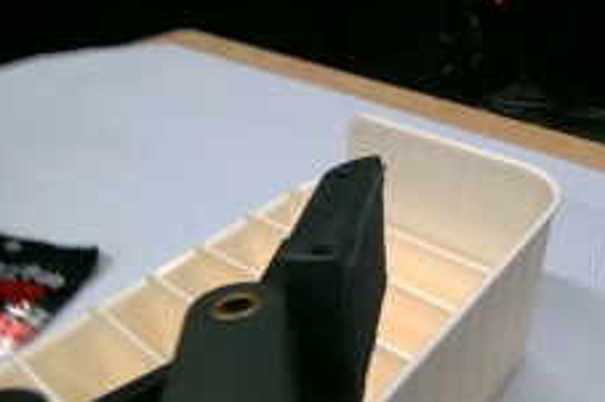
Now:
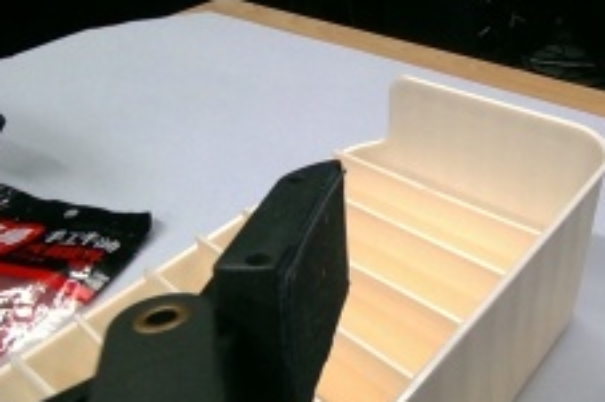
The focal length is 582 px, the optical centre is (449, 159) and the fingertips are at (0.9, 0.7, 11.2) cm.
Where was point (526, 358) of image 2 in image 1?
[476, 396]
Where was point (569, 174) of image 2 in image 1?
[519, 214]
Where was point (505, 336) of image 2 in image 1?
[455, 372]
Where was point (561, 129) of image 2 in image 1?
[512, 169]
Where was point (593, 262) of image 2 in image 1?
[542, 301]
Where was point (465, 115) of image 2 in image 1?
[421, 154]
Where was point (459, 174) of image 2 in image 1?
[413, 212]
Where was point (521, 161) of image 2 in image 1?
[474, 200]
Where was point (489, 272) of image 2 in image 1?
[439, 309]
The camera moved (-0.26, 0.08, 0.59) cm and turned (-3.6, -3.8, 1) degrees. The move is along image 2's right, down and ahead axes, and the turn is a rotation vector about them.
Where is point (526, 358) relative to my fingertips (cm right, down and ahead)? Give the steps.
In image 1: (476, 396)
Lens distortion: small
Without the rotation = (476, 396) rotated by (3.6, 3.8, -1) degrees = (518, 355)
Disparity in x = 518 − 526 = -8 px, too small to triangulate
Depth ≈ 22.1 cm
Right of the camera = (x − centre x) × depth ÷ focal length = (526 − 449) × 22.1 ÷ 582 = 2.9 cm
Down from the camera = (y − centre y) × depth ÷ focal length = (358 − 159) × 22.1 ÷ 582 = 7.6 cm
From the fingertips = (right, down, depth) − fingertips = (2.9, 7.6, 22.1) − (0.9, 0.7, 11.2) = (2.0, 6.9, 10.9) cm
Between the fingers? no
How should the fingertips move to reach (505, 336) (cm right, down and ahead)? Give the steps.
In image 1: (455, 372)
Lens distortion: small
Without the rotation = (455, 372) rotated by (3.6, 3.8, -1) degrees = (497, 332)
Disparity in x = 497 − 505 = -8 px, too small to triangulate
Depth ≈ 18.8 cm
Right of the camera = (x − centre x) × depth ÷ focal length = (505 − 449) × 18.8 ÷ 582 = 1.8 cm
Down from the camera = (y − centre y) × depth ÷ focal length = (336 − 159) × 18.8 ÷ 582 = 5.7 cm
From the fingertips = (right, down, depth) − fingertips = (1.8, 5.7, 18.8) − (0.9, 0.7, 11.2) = (0.9, 5.0, 7.6) cm
Between the fingers? no
